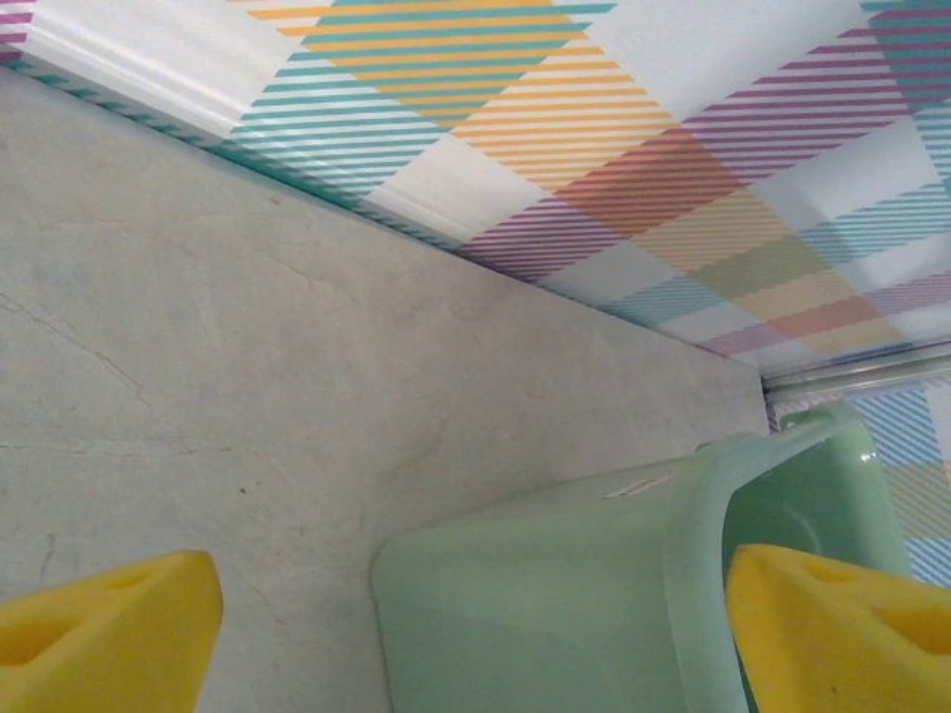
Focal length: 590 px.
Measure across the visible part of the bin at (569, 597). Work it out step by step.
True size ≈ 28.7 cm
Opposite edges: (390, 676), (897, 525)
Apparent size = sqrt((897 - 390)^2 + (676 - 525)^2) = 529 px
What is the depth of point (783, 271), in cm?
48.7
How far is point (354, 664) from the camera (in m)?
0.287
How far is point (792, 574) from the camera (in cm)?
7.8
